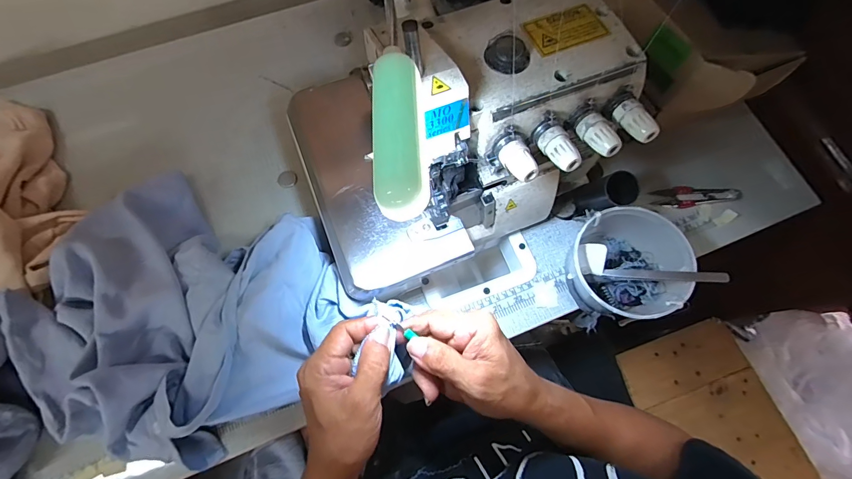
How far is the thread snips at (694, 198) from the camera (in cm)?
47.6
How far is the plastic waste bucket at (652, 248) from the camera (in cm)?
41.0
